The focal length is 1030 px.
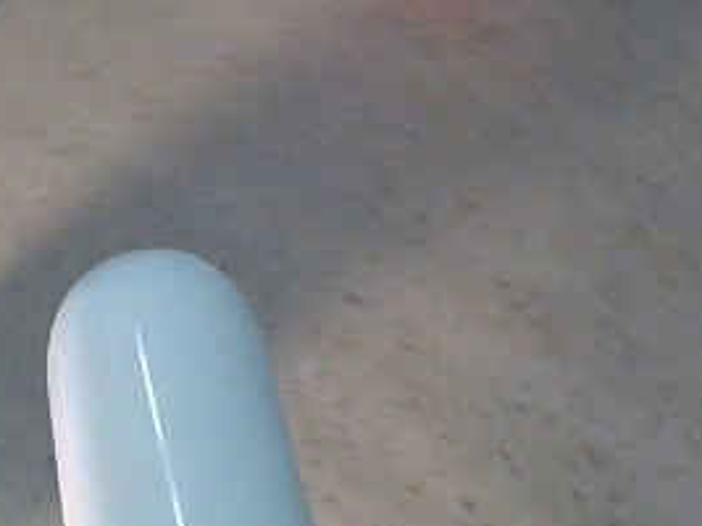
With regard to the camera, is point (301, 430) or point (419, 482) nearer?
point (419, 482)

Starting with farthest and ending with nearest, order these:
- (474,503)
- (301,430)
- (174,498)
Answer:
(301,430)
(474,503)
(174,498)

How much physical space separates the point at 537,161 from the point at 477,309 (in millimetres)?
60

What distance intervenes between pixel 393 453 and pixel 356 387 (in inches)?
1.16

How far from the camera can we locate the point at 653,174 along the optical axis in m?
0.36

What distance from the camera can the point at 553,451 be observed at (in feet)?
1.07

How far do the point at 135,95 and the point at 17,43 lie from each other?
0.375 feet

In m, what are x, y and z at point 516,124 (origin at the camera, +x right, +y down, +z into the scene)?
(0.059, -0.050, 0.391)

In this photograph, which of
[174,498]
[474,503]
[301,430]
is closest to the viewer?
[174,498]

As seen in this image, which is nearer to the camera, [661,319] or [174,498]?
[174,498]

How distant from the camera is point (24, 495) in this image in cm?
40.4

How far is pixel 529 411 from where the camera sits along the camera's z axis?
13.19 inches

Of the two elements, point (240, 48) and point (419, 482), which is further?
point (240, 48)

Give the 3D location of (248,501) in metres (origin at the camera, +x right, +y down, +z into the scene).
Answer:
(-0.008, 0.019, 0.081)

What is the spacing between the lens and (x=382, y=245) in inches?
15.35

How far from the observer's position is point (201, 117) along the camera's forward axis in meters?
0.47

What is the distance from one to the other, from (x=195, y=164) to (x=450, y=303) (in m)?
0.15

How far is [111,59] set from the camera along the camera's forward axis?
0.52 metres

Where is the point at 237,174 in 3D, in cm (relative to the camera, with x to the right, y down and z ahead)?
(-4.9, -3.7, 43.9)

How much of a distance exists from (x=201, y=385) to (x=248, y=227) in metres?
0.34

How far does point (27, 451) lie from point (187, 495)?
36.2cm

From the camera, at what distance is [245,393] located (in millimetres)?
89

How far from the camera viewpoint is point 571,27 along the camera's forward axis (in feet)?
1.32
